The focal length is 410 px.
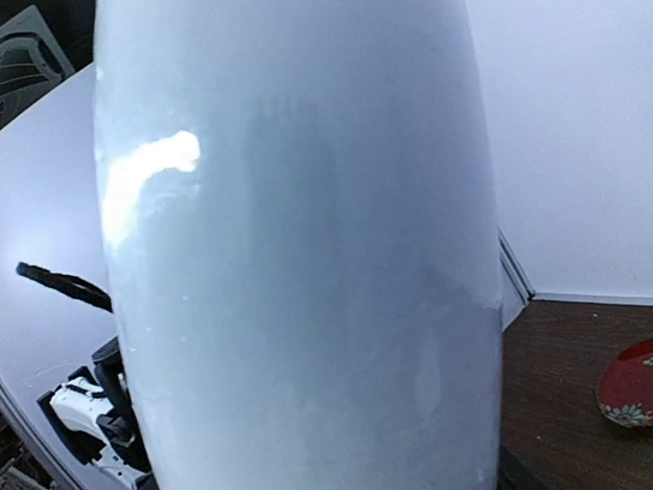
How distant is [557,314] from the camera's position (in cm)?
70.1

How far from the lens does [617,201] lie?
522 mm

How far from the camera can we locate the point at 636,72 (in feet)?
1.246

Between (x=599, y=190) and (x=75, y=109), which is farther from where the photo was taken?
(x=75, y=109)

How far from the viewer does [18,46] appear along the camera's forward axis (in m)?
1.606

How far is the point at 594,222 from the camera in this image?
1.925 feet

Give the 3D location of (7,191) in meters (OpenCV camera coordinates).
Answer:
(-0.611, -0.098, 0.611)

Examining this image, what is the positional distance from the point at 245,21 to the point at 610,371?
61.8cm

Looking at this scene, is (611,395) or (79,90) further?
(79,90)

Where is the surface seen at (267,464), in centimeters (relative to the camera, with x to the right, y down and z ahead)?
(-0.9, 3.1, 5.2)

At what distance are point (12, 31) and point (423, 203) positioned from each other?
2462mm

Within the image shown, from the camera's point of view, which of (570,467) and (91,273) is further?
(91,273)

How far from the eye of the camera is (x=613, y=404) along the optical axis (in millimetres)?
414

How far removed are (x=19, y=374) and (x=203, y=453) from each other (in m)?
0.817

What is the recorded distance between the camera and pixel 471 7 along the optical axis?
1.786 ft

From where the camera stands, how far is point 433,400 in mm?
56

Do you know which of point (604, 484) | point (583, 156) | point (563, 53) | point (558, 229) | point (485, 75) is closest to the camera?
point (604, 484)

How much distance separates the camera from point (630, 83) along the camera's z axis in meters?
0.397

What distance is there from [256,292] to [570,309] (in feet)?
2.626

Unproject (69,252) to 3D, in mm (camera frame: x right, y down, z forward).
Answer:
(-471, 17, 644)

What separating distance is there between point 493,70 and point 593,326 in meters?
0.470

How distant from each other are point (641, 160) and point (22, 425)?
1136 millimetres

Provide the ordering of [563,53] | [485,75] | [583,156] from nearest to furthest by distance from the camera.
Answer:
[563,53], [583,156], [485,75]
